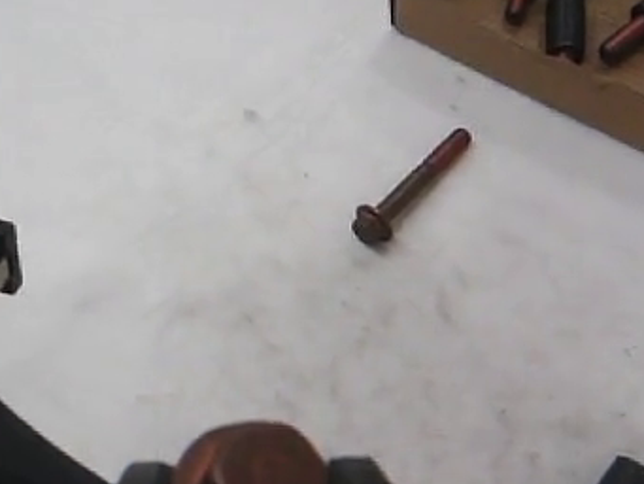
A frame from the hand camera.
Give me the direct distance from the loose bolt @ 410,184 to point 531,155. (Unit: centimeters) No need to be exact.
approximately 6 centimeters

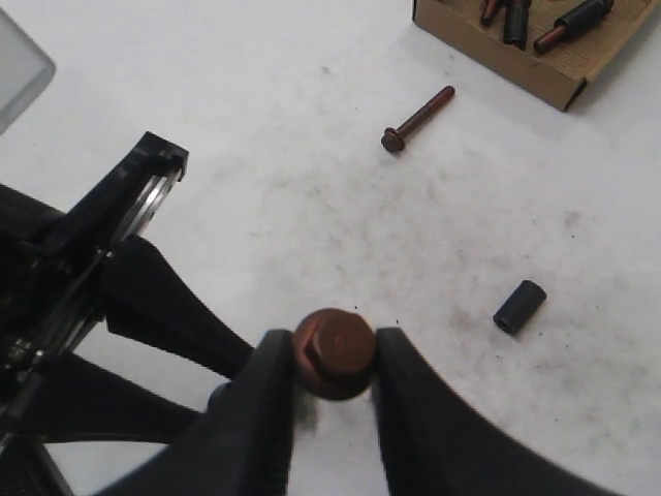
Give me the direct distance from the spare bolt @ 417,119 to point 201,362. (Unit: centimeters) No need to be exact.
approximately 26 centimeters

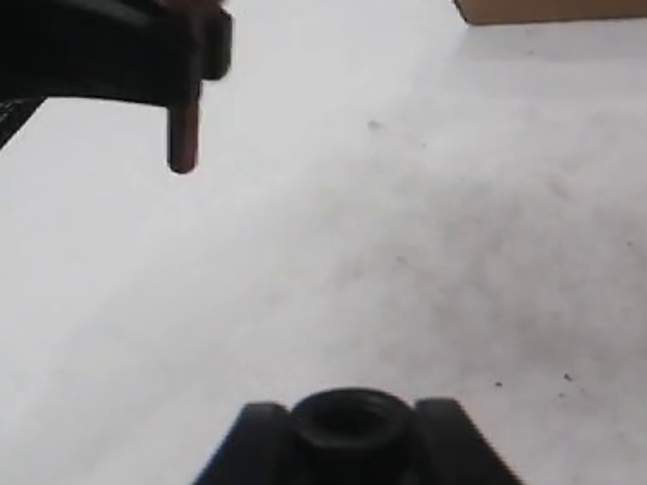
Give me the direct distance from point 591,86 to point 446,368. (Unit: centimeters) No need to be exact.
approximately 17 centimeters

